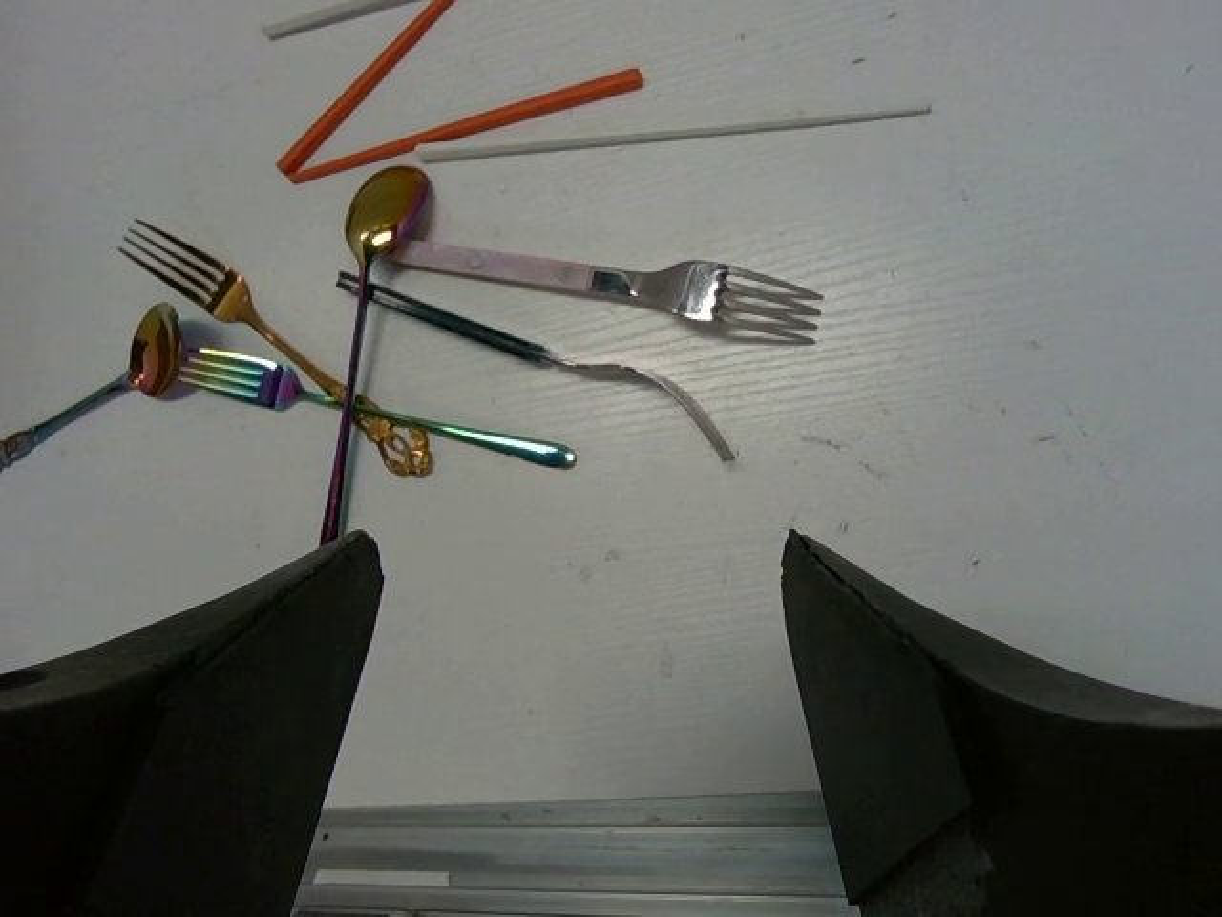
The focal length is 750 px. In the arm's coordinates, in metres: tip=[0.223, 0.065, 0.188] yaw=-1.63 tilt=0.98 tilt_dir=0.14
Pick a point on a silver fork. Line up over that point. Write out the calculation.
Silver fork: pixel (766, 306)
Spot straight below the gripper: (715, 536)
Gap right in the image ≈ 0.023 m
Gap up in the image ≈ 0.097 m
Image right, in the arm's axes = (cos(yaw), sin(yaw)) = (cos(-1.63), sin(-1.63)) = (-0.059, -0.998)
Image up, in the arm's axes = (-sin(yaw), cos(yaw)) = (0.998, -0.059)
Move = gap right · image right + gap up · image up = 0.023 · (-0.059, -0.998) + 0.097 · (0.998, -0.059) = (0.095, -0.029) m
Target = tip + move = (0.223, 0.065) + (0.095, -0.029) = (0.318, 0.036) m
Distance to move = √(0.095² + (-0.029)²) = 0.099 m
Lined up to begin with (within 0.02 m)? 0.099 ≥ 0.02, so no
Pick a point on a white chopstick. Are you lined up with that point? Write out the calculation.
White chopstick: pixel (451, 151)
Spot straight below the gripper: (715, 536)
Gap right in the image ≈ -0.125 m
Gap up in the image ≈ 0.184 m
Image right, in the arm's axes = (cos(yaw), sin(yaw)) = (cos(-1.63), sin(-1.63)) = (-0.059, -0.998)
Image up, in the arm's axes = (-sin(yaw), cos(yaw)) = (0.998, -0.059)
Move = gap right · image right + gap up · image up = -0.125 · (-0.059, -0.998) + 0.184 · (0.998, -0.059) = (0.191, 0.114) m
Target = tip + move = (0.223, 0.065) + (0.191, 0.114) = (0.414, 0.179) m
Distance to move = √(0.191² + 0.114²) = 0.222 m
Lined up (within 0.02 m)? 0.222 ≥ 0.02, so no
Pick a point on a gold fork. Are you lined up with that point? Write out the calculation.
Gold fork: pixel (184, 268)
Spot straight below the gripper: (715, 536)
Gap right in the image ≈ -0.286 m
Gap up in the image ≈ 0.142 m
Image right, in the arm's axes = (cos(yaw), sin(yaw)) = (cos(-1.63), sin(-1.63)) = (-0.059, -0.998)
Image up, in the arm's axes = (-sin(yaw), cos(yaw)) = (0.998, -0.059)
Move = gap right · image right + gap up · image up = -0.286 · (-0.059, -0.998) + 0.142 · (0.998, -0.059) = (0.159, 0.277) m
Target = tip + move = (0.223, 0.065) + (0.159, 0.277) = (0.382, 0.342) m
Distance to move = √(0.159² + 0.277²) = 0.319 m
Lined up (within 0.02 m)? 0.319 ≥ 0.02, so no
